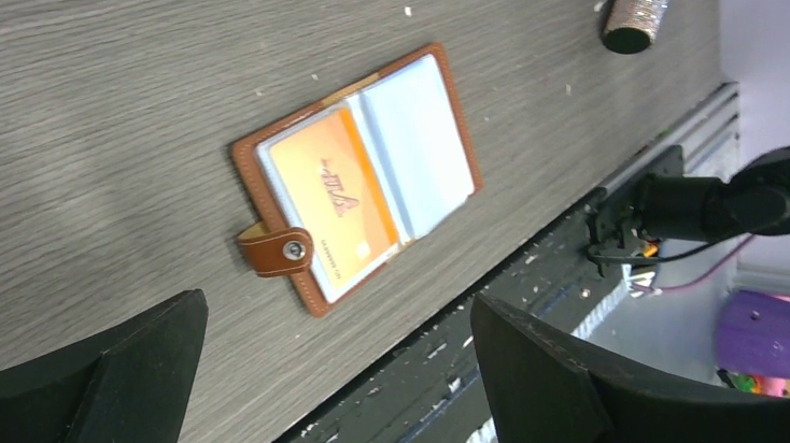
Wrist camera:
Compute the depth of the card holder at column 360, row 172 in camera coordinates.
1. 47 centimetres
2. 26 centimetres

2. 26 centimetres

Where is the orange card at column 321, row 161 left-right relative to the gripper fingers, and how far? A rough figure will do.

left by 1 centimetre

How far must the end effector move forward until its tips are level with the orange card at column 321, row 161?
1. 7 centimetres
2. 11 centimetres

2. 11 centimetres

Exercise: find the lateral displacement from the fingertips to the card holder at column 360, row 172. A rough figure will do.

right by 1 centimetre

